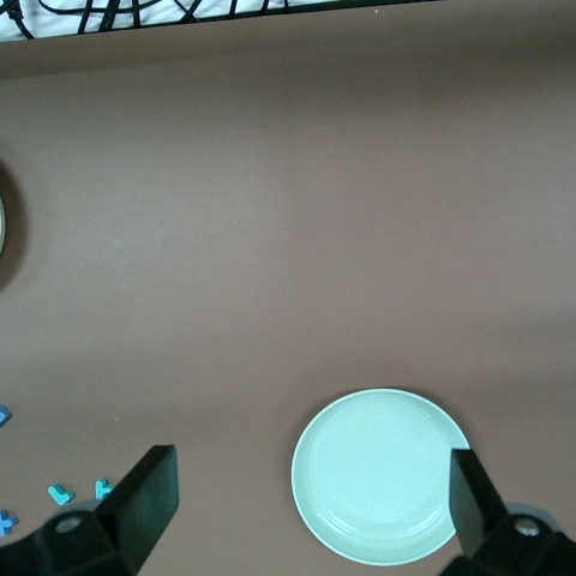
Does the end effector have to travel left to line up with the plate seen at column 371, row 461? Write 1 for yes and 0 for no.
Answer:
0
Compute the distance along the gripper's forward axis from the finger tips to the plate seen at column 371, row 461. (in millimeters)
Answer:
337 mm
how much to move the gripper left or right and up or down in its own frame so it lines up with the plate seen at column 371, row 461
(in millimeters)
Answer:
right 39 mm, down 172 mm
